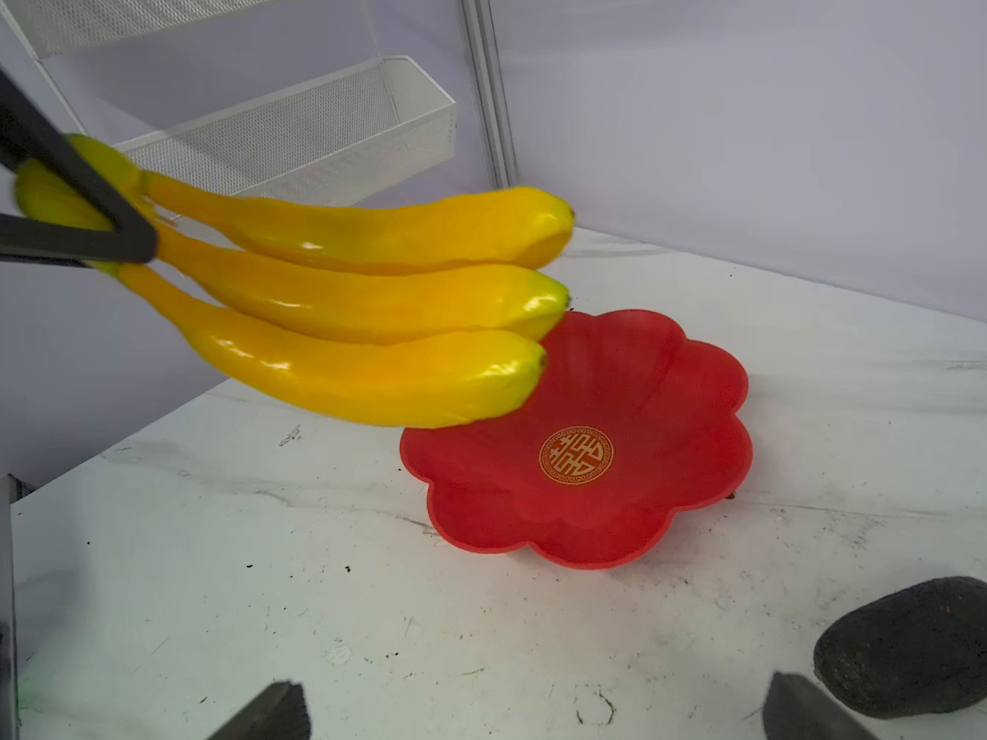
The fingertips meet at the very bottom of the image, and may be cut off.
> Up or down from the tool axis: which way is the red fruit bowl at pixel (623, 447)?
Down.
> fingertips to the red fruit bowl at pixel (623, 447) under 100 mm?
No.
